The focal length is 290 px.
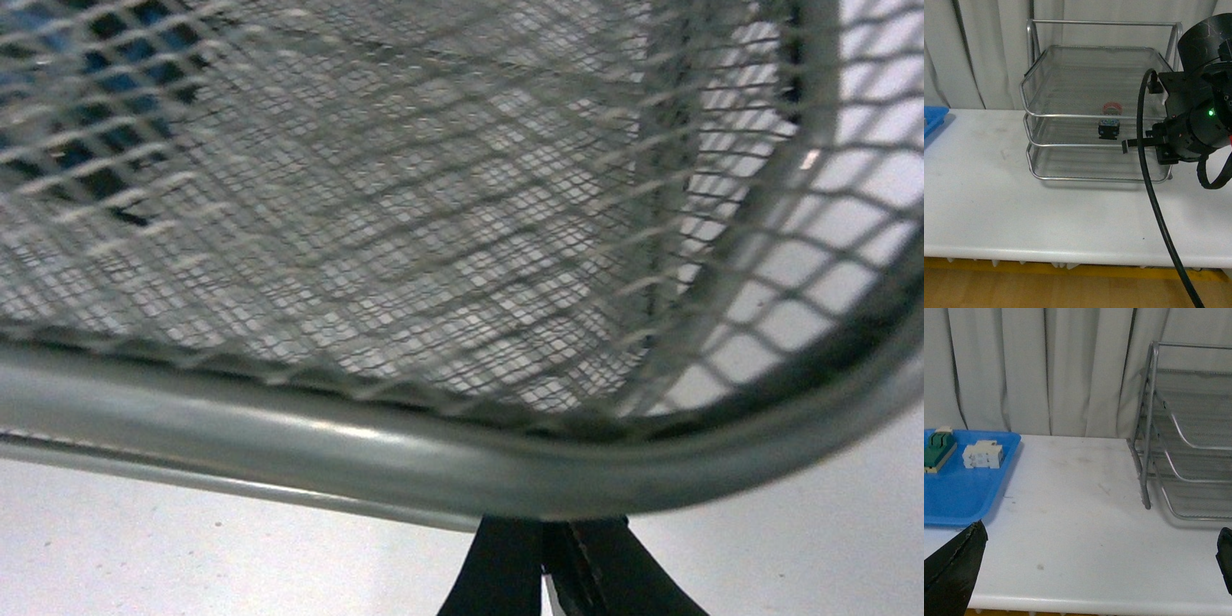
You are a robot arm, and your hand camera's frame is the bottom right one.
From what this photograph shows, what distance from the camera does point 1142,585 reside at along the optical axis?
384 millimetres

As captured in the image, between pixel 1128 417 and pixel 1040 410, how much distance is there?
219mm

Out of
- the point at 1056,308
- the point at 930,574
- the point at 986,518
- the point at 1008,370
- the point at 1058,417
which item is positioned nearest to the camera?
the point at 930,574

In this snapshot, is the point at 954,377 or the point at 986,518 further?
the point at 954,377

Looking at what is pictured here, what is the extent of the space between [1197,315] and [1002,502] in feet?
1.755

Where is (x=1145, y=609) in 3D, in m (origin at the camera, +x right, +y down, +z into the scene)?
(0.085, 0.185, 0.357)

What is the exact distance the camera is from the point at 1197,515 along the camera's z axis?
47.4 centimetres

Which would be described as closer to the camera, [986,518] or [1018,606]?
[1018,606]

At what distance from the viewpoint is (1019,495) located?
1.767ft

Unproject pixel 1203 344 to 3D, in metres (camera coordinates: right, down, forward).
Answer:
(0.265, -0.249, 0.608)

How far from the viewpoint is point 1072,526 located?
0.475m

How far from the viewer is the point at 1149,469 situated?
2.052 feet

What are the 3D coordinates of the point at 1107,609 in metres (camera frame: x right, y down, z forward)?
(0.037, 0.186, 0.357)

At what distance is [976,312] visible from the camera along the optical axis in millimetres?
578

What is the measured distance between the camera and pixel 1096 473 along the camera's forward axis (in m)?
0.612

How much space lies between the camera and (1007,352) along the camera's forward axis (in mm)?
621

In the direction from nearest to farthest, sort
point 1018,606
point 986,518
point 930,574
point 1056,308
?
point 930,574 → point 1018,606 → point 986,518 → point 1056,308

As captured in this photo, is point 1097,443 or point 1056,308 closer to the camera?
point 1056,308

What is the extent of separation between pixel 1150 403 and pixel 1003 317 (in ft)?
1.140

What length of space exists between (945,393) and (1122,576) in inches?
22.91

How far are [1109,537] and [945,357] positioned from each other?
53.2 cm

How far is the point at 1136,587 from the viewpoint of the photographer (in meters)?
0.379

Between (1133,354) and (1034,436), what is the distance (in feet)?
1.031
